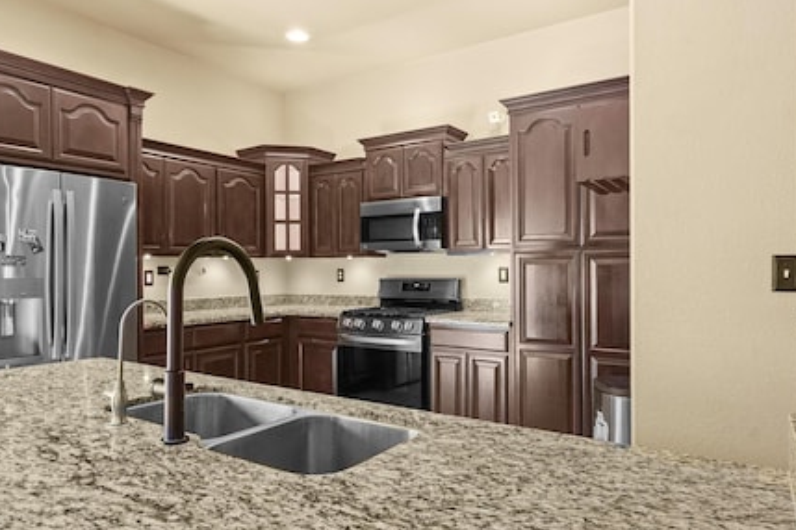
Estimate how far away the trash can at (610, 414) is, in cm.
248.6
